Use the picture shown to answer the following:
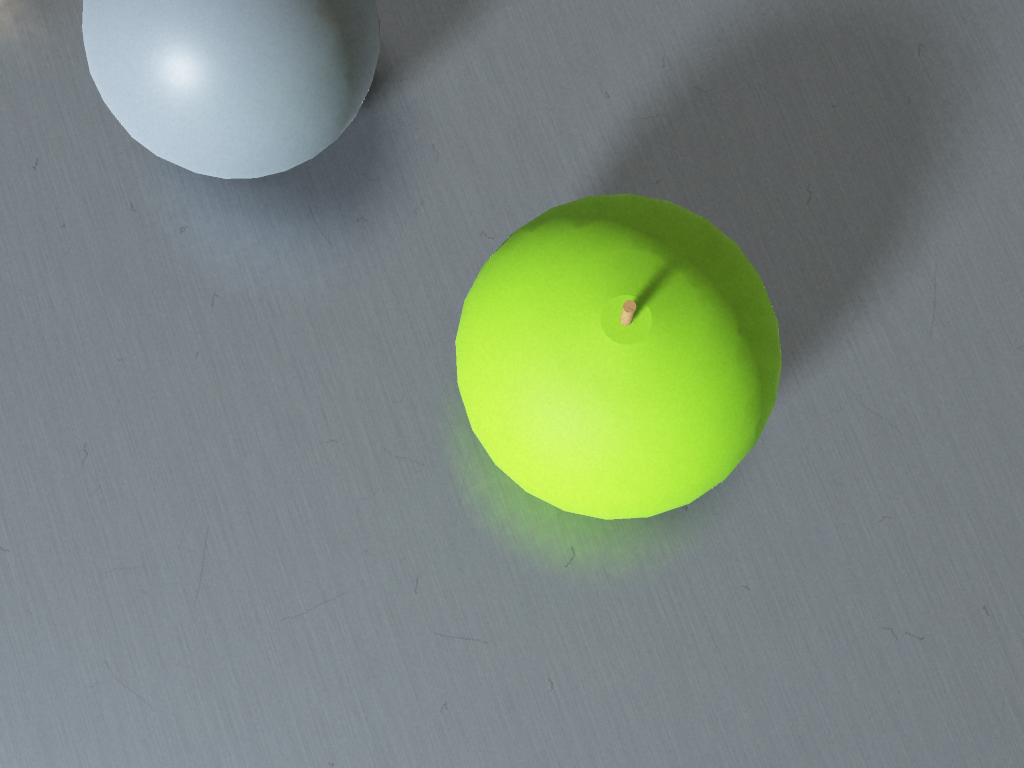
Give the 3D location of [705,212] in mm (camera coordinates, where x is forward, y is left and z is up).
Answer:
(372, -47, 42)

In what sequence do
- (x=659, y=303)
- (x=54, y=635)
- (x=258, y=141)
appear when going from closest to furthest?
(x=659, y=303), (x=258, y=141), (x=54, y=635)

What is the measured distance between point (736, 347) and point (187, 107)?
12.6cm

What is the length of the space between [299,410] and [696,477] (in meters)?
0.103

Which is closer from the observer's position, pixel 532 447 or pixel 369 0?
pixel 532 447

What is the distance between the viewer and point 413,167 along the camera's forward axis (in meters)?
0.375

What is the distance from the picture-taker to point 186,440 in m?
0.361

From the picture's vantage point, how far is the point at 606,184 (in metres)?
0.373

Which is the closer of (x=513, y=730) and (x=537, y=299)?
(x=537, y=299)

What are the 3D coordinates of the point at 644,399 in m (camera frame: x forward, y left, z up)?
(0.298, -0.026, -0.003)

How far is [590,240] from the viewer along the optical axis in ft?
1.007

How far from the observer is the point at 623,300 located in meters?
0.300

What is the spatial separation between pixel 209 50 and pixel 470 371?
8.6cm

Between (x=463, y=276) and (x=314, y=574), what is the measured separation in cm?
8.0

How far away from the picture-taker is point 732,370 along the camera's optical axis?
304 millimetres

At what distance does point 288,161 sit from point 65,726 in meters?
0.139

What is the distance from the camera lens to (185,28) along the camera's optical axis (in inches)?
12.38

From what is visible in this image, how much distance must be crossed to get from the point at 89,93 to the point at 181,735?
160mm

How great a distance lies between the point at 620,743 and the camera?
345mm

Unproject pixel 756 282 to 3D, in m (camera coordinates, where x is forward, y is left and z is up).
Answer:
(0.317, -0.051, 0.021)

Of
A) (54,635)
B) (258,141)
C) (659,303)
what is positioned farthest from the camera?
(54,635)

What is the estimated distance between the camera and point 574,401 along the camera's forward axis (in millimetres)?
300
